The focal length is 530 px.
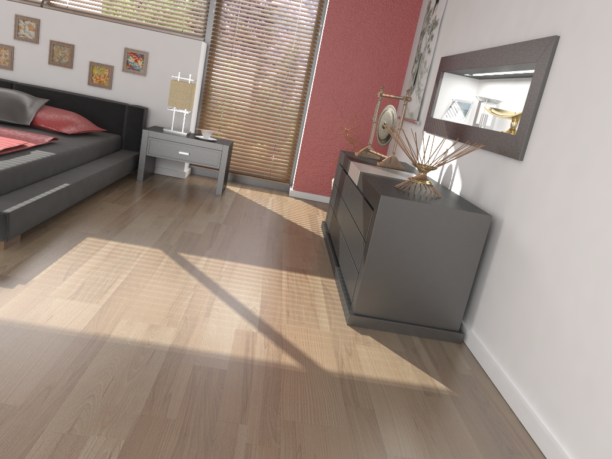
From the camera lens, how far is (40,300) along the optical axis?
80.2 inches

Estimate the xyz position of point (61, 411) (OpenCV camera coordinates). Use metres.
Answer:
(-0.67, 0.50, 1.45)

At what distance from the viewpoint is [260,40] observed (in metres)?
4.79

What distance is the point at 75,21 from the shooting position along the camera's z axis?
4.44 m

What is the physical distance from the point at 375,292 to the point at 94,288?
1210 mm

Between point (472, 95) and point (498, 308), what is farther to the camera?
point (472, 95)

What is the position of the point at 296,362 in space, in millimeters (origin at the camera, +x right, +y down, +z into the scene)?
(-37, 494, 1968)

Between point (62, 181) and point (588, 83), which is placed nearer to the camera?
point (588, 83)

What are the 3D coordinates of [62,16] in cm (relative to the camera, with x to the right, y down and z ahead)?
(-203, -178, 442)

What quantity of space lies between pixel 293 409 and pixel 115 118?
139 inches

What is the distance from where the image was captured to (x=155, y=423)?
1481 millimetres

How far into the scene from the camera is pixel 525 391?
191cm

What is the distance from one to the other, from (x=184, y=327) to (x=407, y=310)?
99cm

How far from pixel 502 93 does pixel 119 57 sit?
3.14 metres

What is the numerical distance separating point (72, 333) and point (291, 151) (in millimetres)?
3475

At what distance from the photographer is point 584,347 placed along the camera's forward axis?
163 cm

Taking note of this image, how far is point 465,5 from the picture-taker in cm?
339

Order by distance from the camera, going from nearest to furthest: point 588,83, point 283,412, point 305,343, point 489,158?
point 283,412
point 588,83
point 305,343
point 489,158

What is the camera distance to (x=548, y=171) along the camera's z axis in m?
2.02

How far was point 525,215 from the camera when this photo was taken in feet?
7.03

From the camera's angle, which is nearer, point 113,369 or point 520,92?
point 113,369

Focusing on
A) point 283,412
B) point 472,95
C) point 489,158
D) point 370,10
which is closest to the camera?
point 283,412

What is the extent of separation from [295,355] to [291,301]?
522 mm
